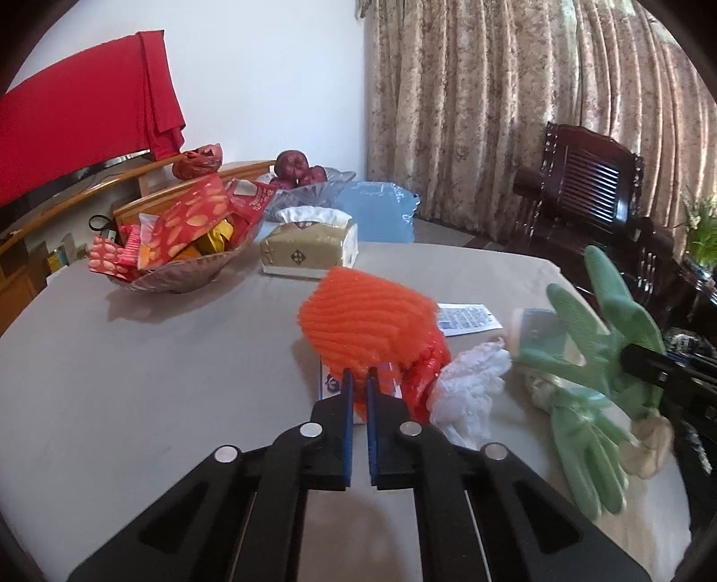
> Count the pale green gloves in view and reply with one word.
Two
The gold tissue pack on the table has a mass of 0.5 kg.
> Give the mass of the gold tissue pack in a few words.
0.5 kg
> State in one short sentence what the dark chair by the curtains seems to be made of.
The chair seems to be made of wood.
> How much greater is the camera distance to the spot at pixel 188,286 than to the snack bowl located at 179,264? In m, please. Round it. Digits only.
0.07
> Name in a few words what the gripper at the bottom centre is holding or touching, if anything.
A ribbed orange, spongy-looking piece
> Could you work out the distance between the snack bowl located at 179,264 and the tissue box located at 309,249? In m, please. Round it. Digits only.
0.16
